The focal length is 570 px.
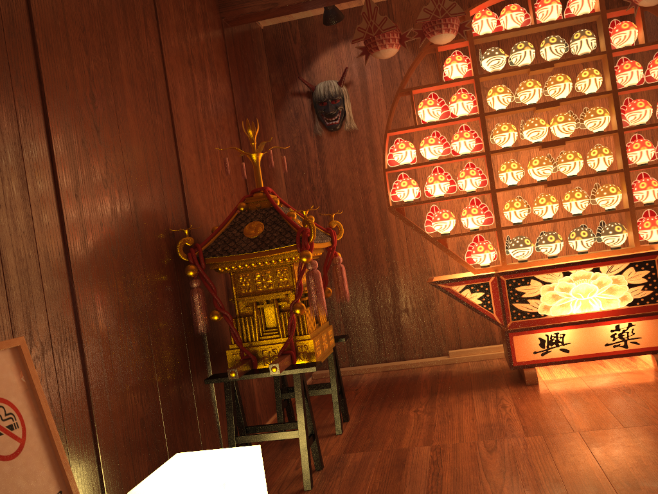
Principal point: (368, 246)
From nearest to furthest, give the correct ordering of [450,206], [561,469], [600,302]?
[561,469] → [600,302] → [450,206]

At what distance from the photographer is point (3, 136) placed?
150 centimetres

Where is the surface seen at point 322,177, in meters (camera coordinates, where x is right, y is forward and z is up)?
(-0.33, 4.04, 0.49)

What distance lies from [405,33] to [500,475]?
2.25 metres

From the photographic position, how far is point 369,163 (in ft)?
13.1

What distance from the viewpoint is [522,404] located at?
2.77m

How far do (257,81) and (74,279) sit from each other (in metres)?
2.43

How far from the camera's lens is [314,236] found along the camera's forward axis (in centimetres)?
223

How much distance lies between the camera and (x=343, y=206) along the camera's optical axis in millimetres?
4025

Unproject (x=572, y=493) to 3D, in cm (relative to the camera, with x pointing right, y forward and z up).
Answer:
(65, 182, -79)

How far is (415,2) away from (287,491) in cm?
321

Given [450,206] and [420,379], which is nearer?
[420,379]

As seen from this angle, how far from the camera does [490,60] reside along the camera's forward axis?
10.6 ft

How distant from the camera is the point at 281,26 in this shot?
4.05 meters

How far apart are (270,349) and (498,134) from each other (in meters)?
1.80

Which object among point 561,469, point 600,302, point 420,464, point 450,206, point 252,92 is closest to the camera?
point 561,469

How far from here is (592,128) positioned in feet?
10.5

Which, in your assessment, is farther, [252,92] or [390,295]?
[390,295]

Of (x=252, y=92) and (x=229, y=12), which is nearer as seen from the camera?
(x=229, y=12)

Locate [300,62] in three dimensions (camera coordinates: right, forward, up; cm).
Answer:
(-49, 404, 131)

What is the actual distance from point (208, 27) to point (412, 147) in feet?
4.26

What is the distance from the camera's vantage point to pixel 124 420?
72.5 inches

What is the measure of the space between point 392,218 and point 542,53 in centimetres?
142
